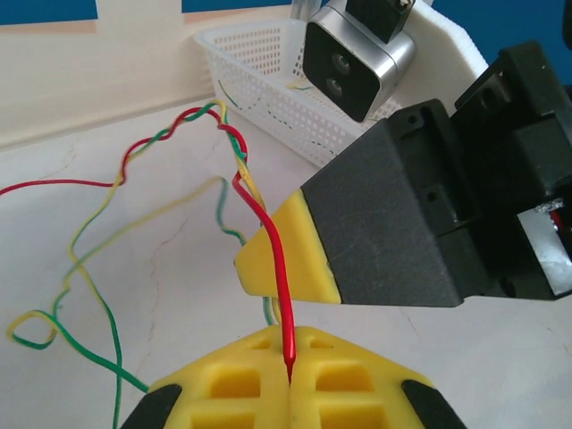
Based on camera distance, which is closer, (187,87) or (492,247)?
(492,247)

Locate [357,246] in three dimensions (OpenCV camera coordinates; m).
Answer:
(0.021, 0.009, 0.102)

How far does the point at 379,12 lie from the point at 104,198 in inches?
14.57

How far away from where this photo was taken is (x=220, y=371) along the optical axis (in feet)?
0.231

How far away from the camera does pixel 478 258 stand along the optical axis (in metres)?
0.102

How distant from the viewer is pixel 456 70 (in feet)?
0.411

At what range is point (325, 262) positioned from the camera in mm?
103

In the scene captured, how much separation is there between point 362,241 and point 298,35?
0.674 meters

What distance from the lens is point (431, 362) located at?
34.2 cm

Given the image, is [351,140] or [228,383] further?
[351,140]

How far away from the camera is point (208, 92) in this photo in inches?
24.80

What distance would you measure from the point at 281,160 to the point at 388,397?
1.560ft

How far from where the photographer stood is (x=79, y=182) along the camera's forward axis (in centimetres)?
40.9

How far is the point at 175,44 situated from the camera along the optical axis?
53.9 centimetres

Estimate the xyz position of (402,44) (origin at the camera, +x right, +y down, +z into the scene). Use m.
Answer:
(0.044, -0.064, 0.131)

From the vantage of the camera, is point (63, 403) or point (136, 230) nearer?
point (63, 403)

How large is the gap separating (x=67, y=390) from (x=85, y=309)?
6.7 centimetres

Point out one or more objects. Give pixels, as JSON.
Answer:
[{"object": "red strand", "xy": [277, 248]}]
